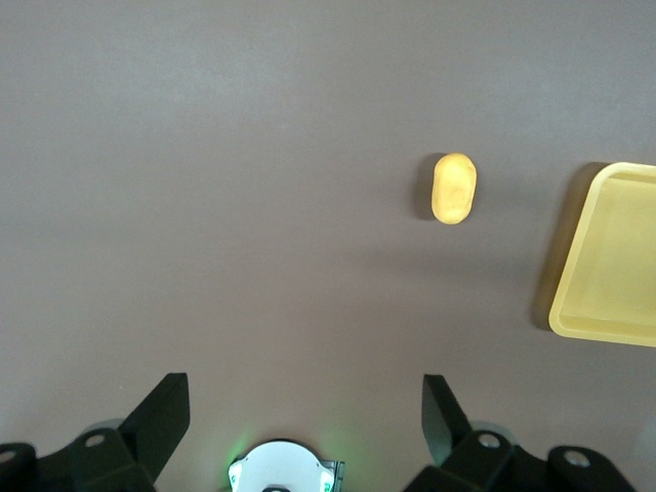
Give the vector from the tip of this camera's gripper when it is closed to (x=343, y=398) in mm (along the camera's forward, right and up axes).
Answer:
(492, 31, -183)

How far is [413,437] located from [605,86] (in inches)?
23.42

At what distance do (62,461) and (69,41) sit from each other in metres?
0.591

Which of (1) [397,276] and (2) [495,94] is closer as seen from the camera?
(2) [495,94]

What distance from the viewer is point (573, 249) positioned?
21.73 inches

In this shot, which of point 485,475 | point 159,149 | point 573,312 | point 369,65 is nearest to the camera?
point 485,475

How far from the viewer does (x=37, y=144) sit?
55.2 centimetres

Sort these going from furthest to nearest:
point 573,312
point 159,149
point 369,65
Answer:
1. point 573,312
2. point 159,149
3. point 369,65

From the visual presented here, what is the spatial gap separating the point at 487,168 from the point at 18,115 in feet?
2.125

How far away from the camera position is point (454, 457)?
3.92 inches

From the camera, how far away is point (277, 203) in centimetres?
56.6

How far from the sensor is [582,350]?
0.617 m

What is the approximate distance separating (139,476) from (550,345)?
663 mm

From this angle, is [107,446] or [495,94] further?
[495,94]

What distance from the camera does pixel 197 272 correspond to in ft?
1.970

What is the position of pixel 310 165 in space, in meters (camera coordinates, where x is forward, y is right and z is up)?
(0.549, -0.029, 0.117)

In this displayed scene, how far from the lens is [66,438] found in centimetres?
70.1

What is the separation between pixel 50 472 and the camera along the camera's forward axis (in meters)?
0.101

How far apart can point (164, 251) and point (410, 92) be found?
16.42 inches

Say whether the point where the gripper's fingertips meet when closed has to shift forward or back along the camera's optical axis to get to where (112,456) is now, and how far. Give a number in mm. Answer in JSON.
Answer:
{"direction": "back", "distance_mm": 65}

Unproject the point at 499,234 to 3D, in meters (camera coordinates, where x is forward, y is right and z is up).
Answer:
(0.569, 0.242, 0.023)

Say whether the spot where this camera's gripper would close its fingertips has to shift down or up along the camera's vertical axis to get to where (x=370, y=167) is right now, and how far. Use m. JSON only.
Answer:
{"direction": "up", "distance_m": 0.176}

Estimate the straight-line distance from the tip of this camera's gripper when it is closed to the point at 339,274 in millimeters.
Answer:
431

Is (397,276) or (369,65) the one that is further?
(397,276)

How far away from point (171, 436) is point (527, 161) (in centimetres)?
54.8

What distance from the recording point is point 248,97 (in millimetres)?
526

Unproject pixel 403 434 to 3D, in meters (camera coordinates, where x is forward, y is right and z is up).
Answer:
(0.673, 0.123, -0.313)
